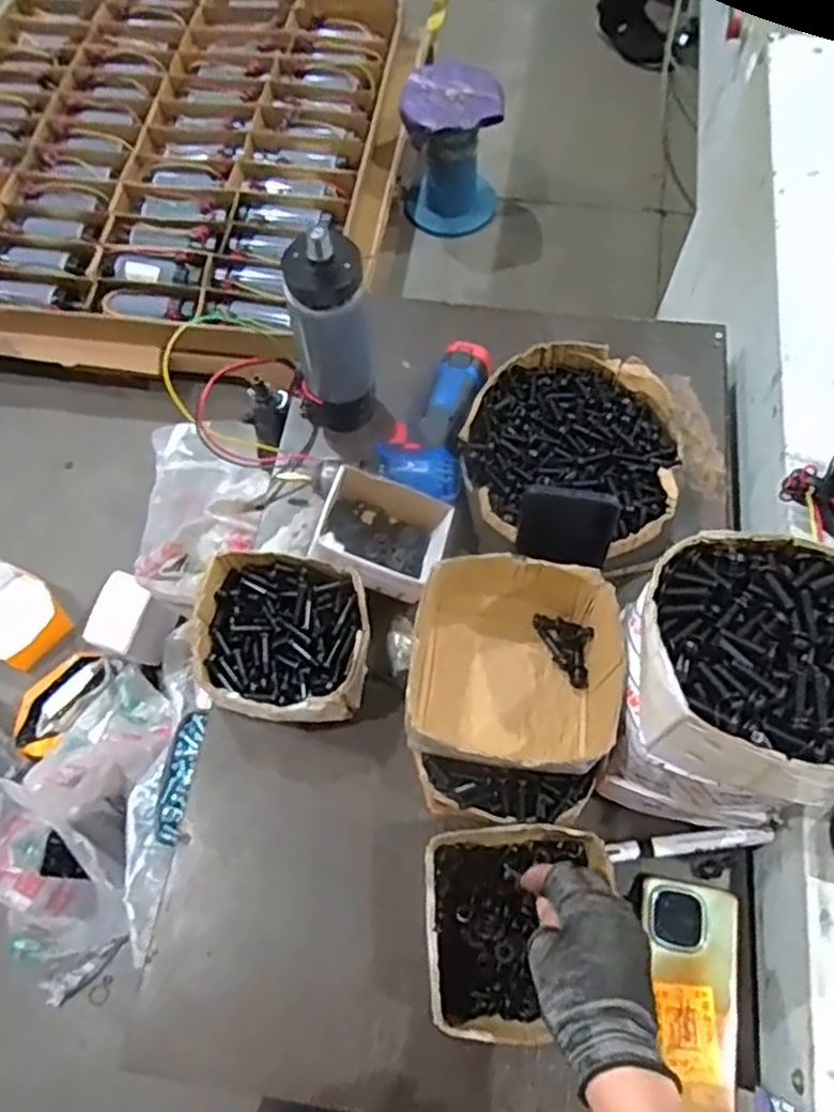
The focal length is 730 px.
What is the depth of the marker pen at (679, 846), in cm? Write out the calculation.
Opposite edges: (607, 854), (775, 833)
Actual span across the view ≈ 14.2 cm
Span in the image = √((775 − 607)² + (854 − 833)²) = 169 px
Depth = focal length × actual span / span in the image = 730 × 14.2 / 169 = 61.3 cm
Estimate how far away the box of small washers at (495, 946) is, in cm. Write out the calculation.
Opposite edges: (520, 824), (520, 1047)
Actual span across the view ≈ 17.0 cm
Span in the image = 1047 − 824 = 223 px
Depth = focal length × actual span / span in the image = 730 × 17.0 / 223 = 55.7 cm
